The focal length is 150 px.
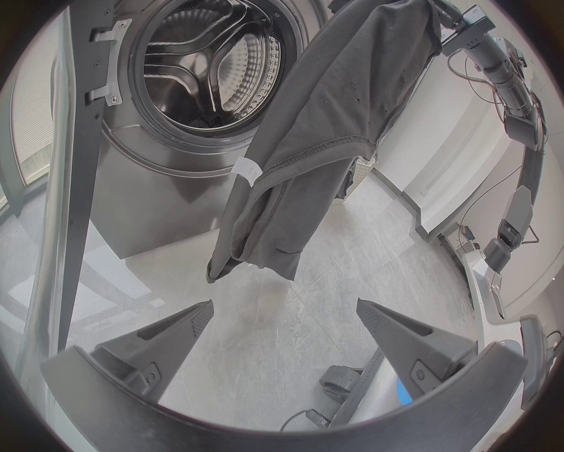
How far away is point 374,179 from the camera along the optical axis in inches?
74.57

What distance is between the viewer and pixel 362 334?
1.475 feet

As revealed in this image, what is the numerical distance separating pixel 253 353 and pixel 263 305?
0.138 m

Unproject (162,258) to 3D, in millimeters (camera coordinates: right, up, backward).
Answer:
(-351, -97, -376)

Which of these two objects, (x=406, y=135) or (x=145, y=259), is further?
(x=406, y=135)

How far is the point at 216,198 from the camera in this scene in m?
0.397

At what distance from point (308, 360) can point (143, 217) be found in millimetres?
573

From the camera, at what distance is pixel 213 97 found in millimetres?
396

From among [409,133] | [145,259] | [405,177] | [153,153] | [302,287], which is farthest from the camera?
[405,177]

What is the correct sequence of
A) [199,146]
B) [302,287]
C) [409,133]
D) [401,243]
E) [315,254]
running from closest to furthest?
1. [199,146]
2. [302,287]
3. [315,254]
4. [401,243]
5. [409,133]

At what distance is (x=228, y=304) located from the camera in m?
0.379

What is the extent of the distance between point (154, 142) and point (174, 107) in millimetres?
297

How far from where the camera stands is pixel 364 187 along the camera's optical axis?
57.27 inches

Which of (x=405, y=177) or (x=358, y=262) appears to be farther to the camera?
(x=405, y=177)

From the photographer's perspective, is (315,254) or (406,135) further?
(406,135)

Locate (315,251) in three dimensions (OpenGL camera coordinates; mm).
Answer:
(139, -109, -626)

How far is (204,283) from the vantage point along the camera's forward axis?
0.388 meters

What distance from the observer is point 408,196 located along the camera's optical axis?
2.013 meters

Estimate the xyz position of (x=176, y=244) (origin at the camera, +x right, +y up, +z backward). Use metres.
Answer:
(-0.330, -0.059, -0.421)

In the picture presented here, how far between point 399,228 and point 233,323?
4.831 ft

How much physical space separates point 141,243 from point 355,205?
1.209 m

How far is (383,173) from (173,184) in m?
2.524

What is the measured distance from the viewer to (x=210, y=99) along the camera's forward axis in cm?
39.5
